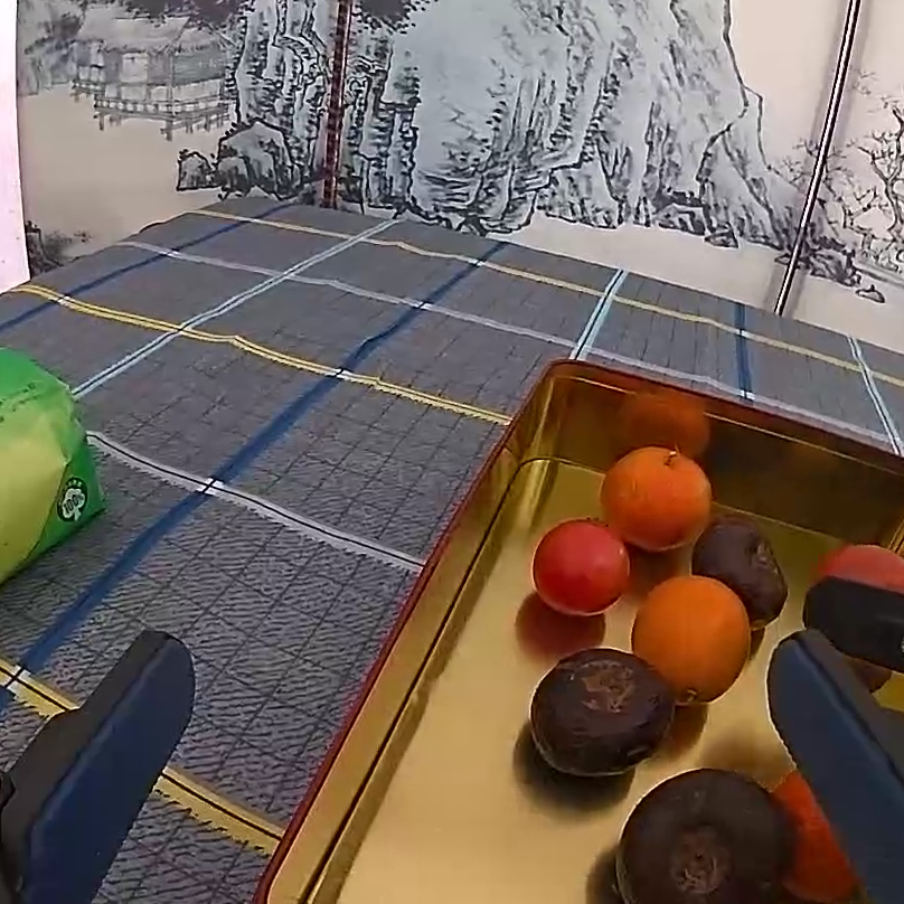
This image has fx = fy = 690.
Operator: If columns are counted from the image's left edge, is the dark brown fruit at x=732, y=554's column number minus the red fruit at x=583, y=564's positive or negative? Format: JSON
Robot: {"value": "positive"}
Operator: Hooking the dark brown fruit at x=732, y=554 and towing it leftward across the picture would take it which way, toward the centre or away from the centre? Format: JSON
Robot: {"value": "toward the centre"}
